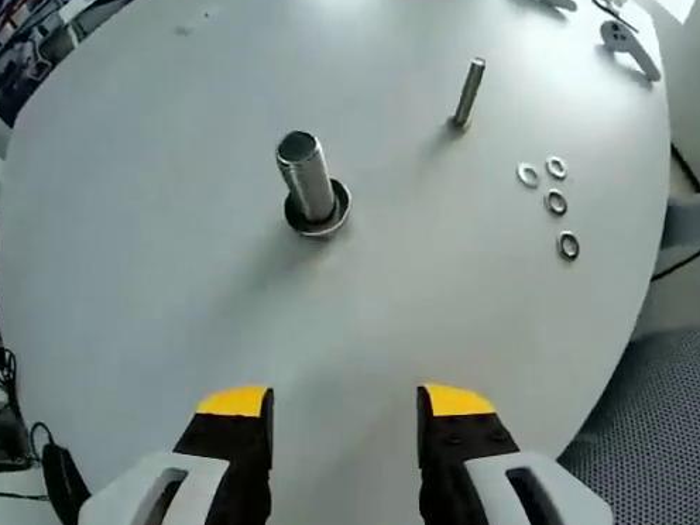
Input: Which is further off, pixel x=445, y=68 or pixel x=216, y=27?
Output: Pixel x=216, y=27 is the farther one.
Input: Determine the distance from pixel x=216, y=27 to pixel x=408, y=215.
Output: Roughly 34.2 cm.
Input: What's the distance to pixel x=558, y=236 from the camera position?
Output: I'd estimate 15.9 cm.
Input: What's the additional depth of pixel x=435, y=254 compared with pixel x=321, y=161?
Output: Close to 4.5 cm.
Input: camera to pixel x=457, y=71 distance pls
Output: Depth: 20.4 cm.
Input: Range to pixel x=408, y=215?
Output: I'd estimate 16.8 cm.
Input: How much is the distance from pixel x=445, y=68 to pixel x=558, y=236?
Output: It comes to 16.3 cm.
